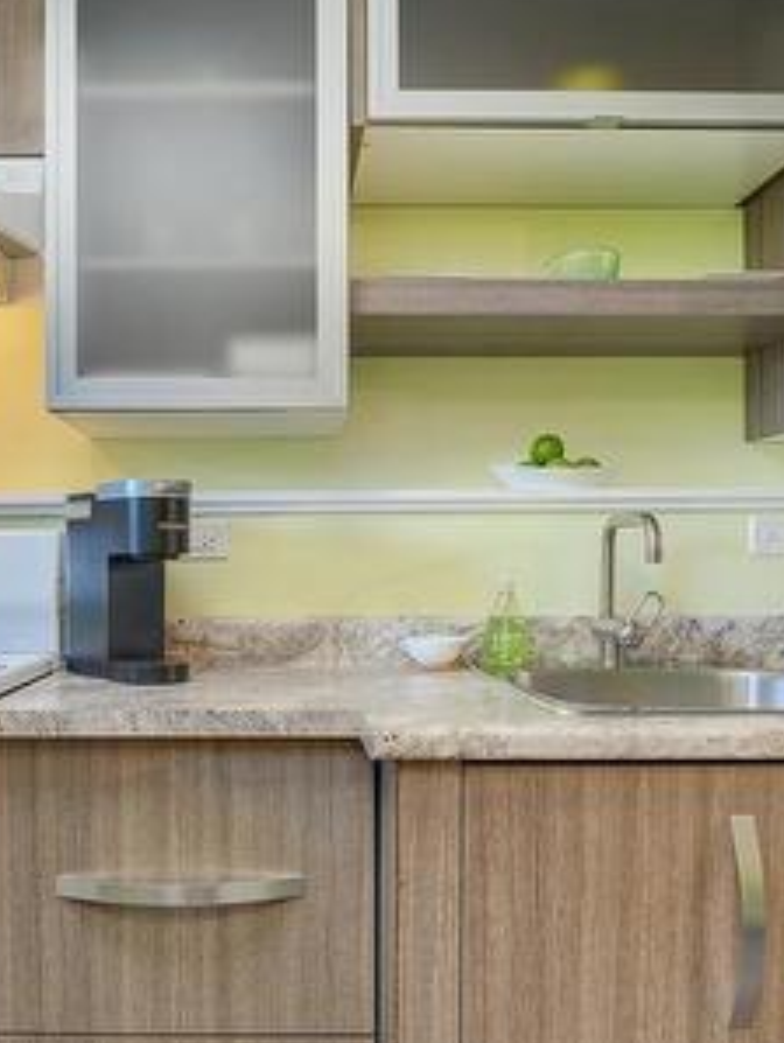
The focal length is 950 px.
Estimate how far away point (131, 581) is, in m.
1.622
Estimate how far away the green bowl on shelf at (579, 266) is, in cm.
171.4
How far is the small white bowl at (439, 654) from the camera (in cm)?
175.0
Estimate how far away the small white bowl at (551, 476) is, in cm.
180.1
